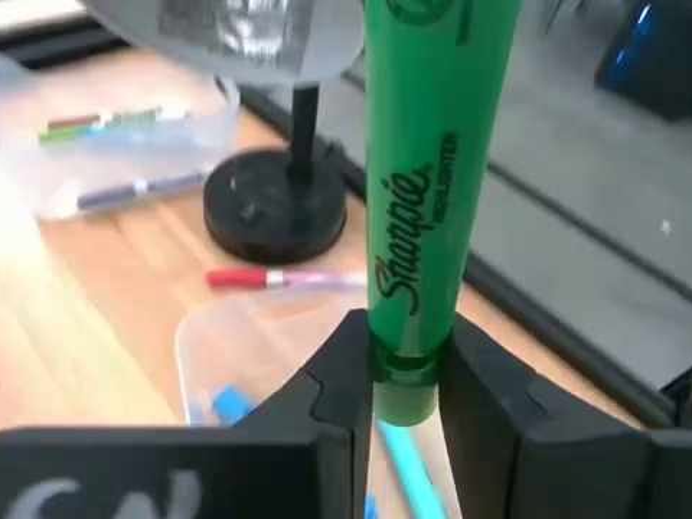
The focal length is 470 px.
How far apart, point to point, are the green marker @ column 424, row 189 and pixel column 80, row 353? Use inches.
13.0 in
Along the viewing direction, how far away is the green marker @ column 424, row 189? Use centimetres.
7.0 cm
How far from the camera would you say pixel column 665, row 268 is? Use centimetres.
160.0 cm
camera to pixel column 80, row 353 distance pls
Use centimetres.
32.7 cm
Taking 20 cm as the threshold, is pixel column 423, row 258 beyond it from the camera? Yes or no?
no
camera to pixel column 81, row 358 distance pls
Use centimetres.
32.5 cm
